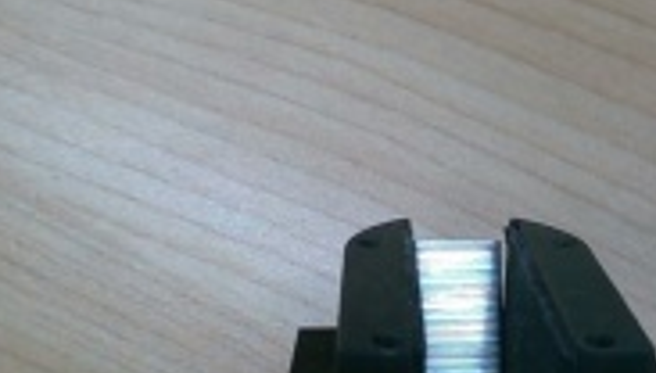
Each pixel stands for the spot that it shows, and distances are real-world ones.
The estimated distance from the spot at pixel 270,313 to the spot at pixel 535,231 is 4.9 cm.
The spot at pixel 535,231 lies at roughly 9.4 cm from the camera.
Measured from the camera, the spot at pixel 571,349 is 7.1 cm away.
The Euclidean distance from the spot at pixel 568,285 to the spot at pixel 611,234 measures 4.5 cm.
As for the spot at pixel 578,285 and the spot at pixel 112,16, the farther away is the spot at pixel 112,16.
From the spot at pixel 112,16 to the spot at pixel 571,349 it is 11.3 cm.
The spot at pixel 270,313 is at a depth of 12.6 cm.
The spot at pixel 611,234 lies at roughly 12.3 cm from the camera.
